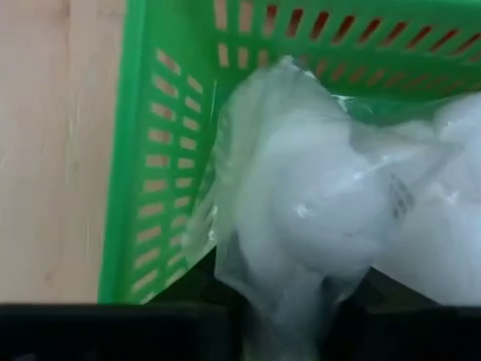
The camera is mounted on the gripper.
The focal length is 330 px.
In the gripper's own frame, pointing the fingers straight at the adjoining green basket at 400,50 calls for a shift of 3.6 centimeters to the right and 5.8 centimeters up.
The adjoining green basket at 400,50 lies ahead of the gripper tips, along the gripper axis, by 0.7 centimeters.
